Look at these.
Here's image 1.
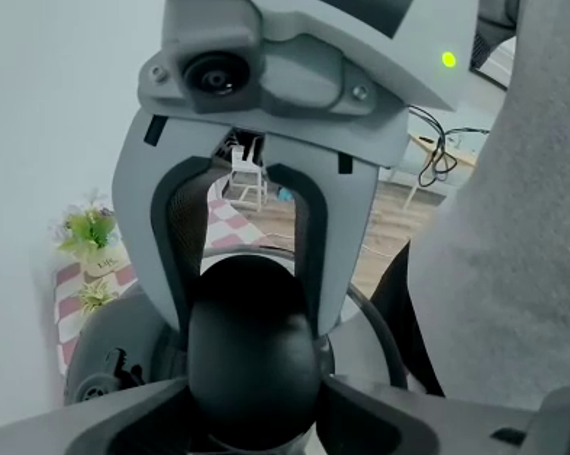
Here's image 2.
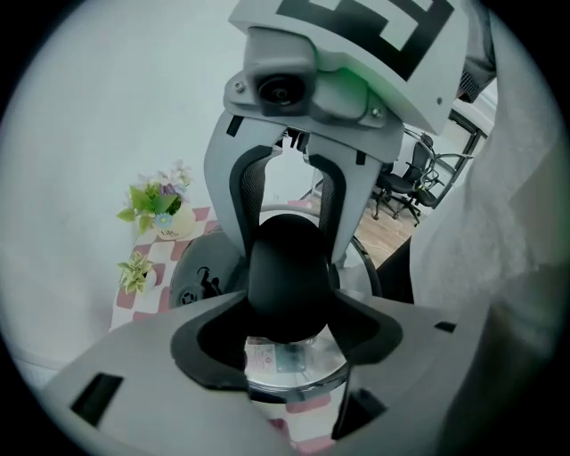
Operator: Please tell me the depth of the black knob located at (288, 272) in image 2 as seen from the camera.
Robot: 8.7 centimeters
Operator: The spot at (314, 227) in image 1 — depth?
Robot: 9.0 centimeters
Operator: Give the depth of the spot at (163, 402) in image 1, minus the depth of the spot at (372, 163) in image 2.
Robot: -2.2 centimeters
